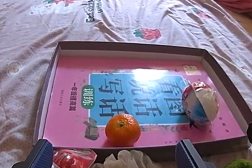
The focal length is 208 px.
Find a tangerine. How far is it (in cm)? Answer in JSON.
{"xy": [122, 129], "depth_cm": 22.9}
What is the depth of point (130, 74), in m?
0.36
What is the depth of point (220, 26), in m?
0.58
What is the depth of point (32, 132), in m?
0.25
